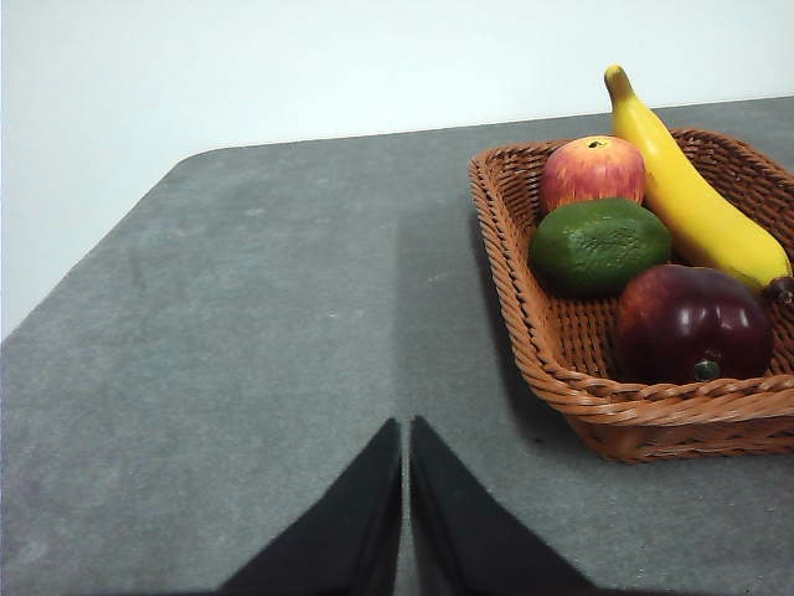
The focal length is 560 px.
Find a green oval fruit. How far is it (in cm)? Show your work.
Position in the image: (591, 245)
Opposite edges: (530, 258), (670, 236)
Apparent size = sqrt((670 - 530)**2 + (258 - 236)**2) = 142 px
Physical size ~ 8.0 cm
Distance = focal length * physical size / apparent size = 560 * 8.0 / 142 = 31.5 cm
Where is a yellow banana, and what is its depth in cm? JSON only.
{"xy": [715, 236], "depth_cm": 32.4}
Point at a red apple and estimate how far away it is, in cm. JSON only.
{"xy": [599, 167], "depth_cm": 36.0}
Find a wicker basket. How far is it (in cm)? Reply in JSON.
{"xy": [721, 416], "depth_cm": 19.7}
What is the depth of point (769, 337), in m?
0.24
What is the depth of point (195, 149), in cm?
70.8
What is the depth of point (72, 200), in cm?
73.4
